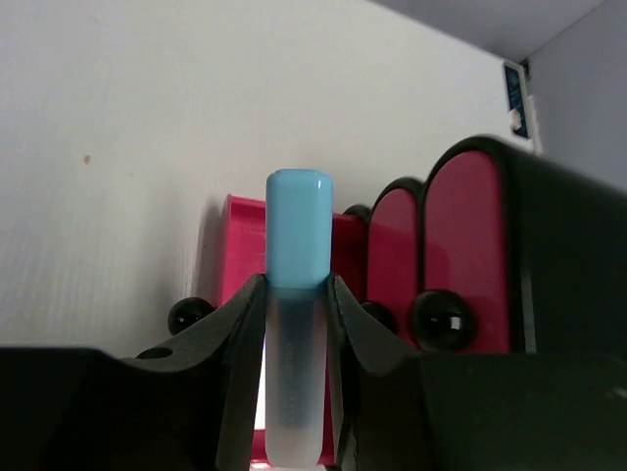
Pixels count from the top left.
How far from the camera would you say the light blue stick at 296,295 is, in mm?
around 138 millimetres
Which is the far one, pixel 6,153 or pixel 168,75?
pixel 168,75
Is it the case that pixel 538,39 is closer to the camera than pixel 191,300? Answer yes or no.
no
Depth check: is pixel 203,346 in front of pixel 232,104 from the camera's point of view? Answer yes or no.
yes
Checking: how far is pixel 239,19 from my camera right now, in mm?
around 348 millimetres
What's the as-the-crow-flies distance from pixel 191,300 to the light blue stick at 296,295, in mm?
around 132 millimetres
